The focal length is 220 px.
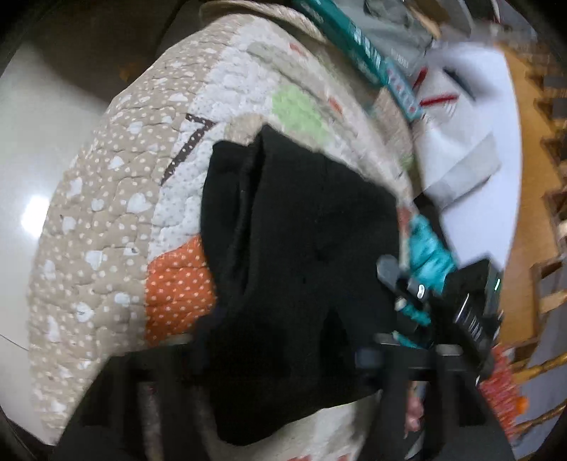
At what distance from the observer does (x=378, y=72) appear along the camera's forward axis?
0.359 metres

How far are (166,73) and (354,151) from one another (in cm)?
27.3

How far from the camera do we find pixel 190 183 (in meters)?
0.123

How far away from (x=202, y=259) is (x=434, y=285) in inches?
18.36

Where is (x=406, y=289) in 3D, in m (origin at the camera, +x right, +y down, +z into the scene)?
(0.092, 0.037, 0.141)

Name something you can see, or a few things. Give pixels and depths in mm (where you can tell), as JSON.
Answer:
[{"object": "quilted bedspread", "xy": [106, 231], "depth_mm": 92}, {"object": "shiny floor", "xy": [32, 159]}]

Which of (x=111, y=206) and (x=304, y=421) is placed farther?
(x=304, y=421)

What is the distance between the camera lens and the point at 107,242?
0.299 feet

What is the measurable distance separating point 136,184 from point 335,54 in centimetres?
48.7

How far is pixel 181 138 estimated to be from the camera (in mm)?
124

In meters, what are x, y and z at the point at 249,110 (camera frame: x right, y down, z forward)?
(-0.029, -0.111, 0.163)

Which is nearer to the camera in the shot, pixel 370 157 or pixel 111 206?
pixel 111 206

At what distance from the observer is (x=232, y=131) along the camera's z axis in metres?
0.148

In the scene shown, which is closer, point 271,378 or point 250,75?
point 271,378

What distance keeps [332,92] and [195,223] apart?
0.337m

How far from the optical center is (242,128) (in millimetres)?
155

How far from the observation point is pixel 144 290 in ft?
0.311

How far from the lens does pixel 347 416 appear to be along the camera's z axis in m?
0.183
